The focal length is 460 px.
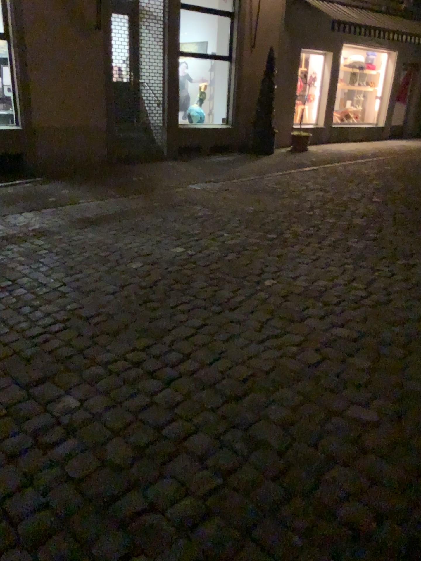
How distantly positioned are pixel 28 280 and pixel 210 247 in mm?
1687

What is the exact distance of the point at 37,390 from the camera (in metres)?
2.34

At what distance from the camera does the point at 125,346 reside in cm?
271

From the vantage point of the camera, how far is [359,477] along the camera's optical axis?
1711mm

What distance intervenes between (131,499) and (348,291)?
2242 millimetres

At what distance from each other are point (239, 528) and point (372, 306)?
77.2 inches

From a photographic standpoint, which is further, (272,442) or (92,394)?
(92,394)

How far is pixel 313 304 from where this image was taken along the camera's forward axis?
3.17 meters

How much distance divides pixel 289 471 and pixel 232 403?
1.55 ft

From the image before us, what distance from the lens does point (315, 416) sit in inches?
80.7

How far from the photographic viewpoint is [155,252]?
4.45 metres

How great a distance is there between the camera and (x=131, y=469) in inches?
70.9

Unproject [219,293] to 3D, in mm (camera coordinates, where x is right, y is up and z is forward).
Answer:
(71, -143, 3414)

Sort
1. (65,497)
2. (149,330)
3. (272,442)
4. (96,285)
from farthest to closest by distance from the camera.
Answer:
1. (96,285)
2. (149,330)
3. (272,442)
4. (65,497)

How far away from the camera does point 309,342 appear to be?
8.81 feet

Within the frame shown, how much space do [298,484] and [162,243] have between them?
3.31 m

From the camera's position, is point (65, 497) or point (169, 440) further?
point (169, 440)

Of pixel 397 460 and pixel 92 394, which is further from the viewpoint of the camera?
pixel 92 394

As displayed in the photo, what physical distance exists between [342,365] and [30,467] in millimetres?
1556

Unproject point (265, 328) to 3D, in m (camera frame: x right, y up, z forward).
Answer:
(0.34, -0.34, 2.86)

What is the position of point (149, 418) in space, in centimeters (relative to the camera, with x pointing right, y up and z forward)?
(-27, -65, 208)

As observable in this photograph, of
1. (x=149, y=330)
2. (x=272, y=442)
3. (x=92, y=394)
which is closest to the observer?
(x=272, y=442)

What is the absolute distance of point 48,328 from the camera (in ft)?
9.81
